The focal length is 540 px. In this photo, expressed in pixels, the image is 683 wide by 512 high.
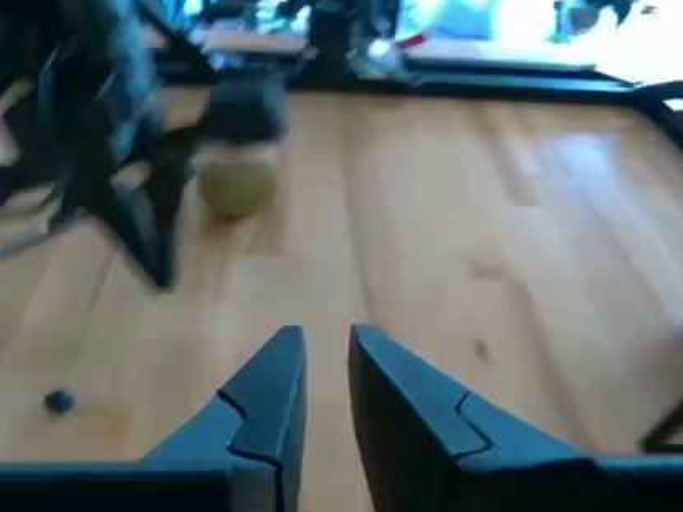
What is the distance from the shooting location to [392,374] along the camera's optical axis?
82 mm

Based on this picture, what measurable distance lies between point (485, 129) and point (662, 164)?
0.173 metres

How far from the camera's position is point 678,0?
11.628ft

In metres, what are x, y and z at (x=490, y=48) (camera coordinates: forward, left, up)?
(0.720, -0.190, 0.268)

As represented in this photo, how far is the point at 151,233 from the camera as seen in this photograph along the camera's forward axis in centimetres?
29.9

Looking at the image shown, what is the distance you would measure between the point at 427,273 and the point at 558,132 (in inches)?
11.34

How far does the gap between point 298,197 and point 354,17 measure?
243mm

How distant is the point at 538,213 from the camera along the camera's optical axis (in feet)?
1.589

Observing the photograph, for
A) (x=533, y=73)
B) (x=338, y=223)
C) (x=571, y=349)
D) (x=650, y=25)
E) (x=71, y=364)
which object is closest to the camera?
(x=71, y=364)

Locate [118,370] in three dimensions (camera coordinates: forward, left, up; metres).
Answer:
(0.316, 0.136, -0.070)

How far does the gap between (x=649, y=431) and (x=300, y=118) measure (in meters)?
0.413

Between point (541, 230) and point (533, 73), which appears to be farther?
point (533, 73)

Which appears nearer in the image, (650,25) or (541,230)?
(541,230)

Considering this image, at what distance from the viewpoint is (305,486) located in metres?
0.278

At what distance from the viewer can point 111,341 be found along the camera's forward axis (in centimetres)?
33.1

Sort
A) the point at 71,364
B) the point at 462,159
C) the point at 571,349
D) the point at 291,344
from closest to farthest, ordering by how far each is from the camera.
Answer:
the point at 291,344
the point at 71,364
the point at 571,349
the point at 462,159

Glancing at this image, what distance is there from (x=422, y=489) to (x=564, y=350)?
0.334m

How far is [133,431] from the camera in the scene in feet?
0.945

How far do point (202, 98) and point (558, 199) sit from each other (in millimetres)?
379

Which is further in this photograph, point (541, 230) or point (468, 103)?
point (468, 103)

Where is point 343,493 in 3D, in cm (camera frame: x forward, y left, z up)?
(27.9, 0.0, -12.3)

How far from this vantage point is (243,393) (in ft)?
0.244

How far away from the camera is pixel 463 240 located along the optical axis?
446 mm
